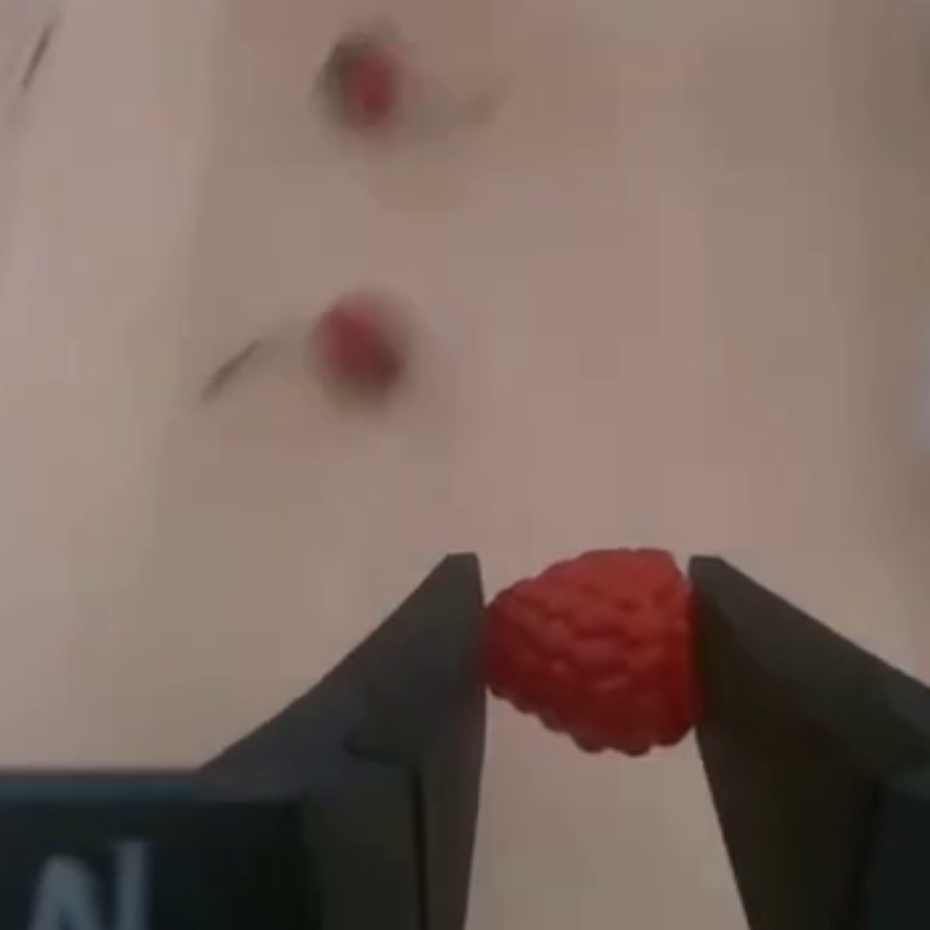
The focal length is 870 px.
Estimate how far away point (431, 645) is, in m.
0.079
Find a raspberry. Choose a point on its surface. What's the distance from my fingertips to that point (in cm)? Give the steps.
Where the fingertips would meet: at (572, 626), depth ≈ 10.9 cm
Raspberry: at (587, 632), depth ≈ 9.5 cm
Forward = object depth − fingertip depth = 9.5 − 10.9 = -1.4 cm
Right of the fingertips ≈ 0.0 cm
Down from the fingertips ≈ -0.2 cm
Total distance = √(forward² + right² + down²) = √((-1.4)² + 0.0² + (-0.2)²) = 1.4 cm
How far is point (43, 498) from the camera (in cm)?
20.0
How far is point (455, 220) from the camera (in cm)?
23.9
